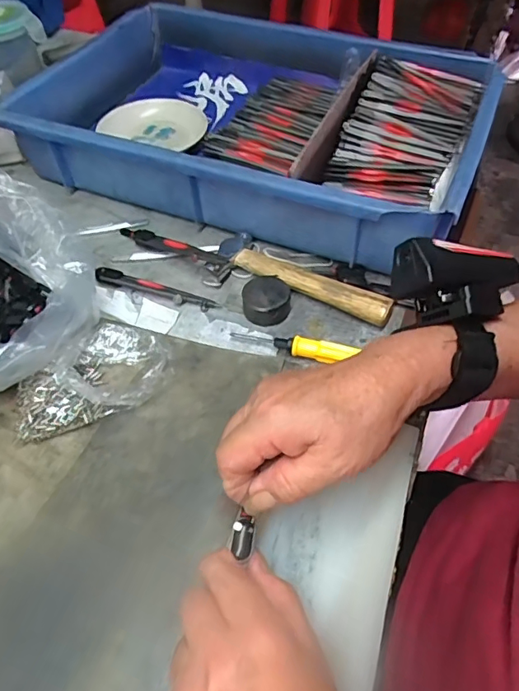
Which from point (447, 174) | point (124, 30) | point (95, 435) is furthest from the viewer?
point (124, 30)

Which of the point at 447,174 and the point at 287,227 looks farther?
the point at 447,174

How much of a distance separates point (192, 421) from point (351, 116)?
35.3 cm

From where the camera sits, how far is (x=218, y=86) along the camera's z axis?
657 millimetres

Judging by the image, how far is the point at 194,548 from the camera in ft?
1.01

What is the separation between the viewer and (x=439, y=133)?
506 mm

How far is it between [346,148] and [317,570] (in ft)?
1.31

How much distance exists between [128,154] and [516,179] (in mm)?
1533

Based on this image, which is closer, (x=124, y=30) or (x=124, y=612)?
(x=124, y=612)

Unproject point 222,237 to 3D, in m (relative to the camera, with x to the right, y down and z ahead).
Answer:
(-0.034, -0.101, 0.481)

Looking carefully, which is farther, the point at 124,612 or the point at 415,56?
the point at 415,56

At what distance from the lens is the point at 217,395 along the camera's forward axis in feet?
1.23

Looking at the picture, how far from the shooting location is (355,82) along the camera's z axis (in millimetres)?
511

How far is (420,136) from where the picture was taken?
1.666 feet

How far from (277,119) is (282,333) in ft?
0.91

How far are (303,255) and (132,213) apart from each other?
0.588 ft

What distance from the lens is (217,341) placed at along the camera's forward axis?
0.41 metres

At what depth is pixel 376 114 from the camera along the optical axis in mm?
513

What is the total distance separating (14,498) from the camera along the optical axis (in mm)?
331

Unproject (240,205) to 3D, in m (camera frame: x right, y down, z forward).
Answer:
(-0.017, -0.121, 0.443)

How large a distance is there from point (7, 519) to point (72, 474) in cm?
4.4

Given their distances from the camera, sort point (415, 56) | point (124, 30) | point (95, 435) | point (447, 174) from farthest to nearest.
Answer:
point (124, 30), point (415, 56), point (447, 174), point (95, 435)

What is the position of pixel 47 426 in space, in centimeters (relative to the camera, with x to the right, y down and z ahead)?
(-14.3, 5.4, 34.9)
